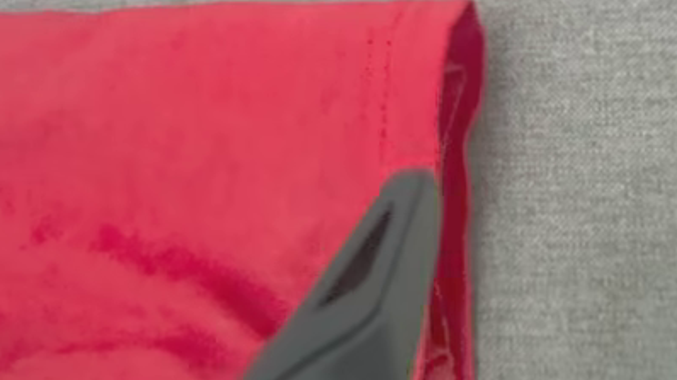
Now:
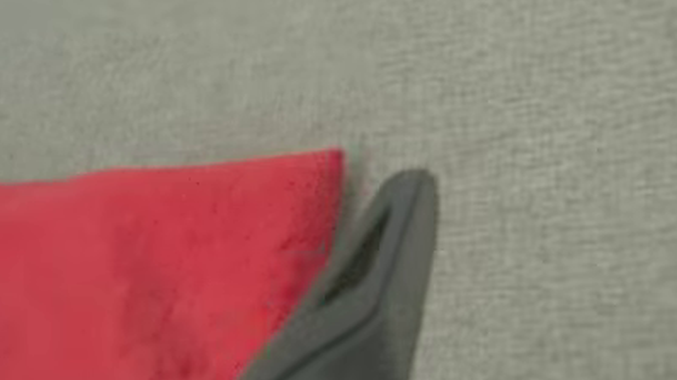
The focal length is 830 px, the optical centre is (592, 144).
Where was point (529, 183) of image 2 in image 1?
out of view
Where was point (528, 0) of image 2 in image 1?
out of view
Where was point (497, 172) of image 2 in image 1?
out of view
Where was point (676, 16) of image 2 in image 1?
out of view
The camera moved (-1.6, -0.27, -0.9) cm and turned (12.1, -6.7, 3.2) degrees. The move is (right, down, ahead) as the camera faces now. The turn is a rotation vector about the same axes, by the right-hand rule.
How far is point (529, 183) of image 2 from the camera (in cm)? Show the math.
In image 1: out of view, so can't triangulate
Estimated depth ≈ 19.7 cm
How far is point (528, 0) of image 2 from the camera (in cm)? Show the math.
In image 1: out of view, so can't triangulate
Estimated depth ≈ 22.1 cm
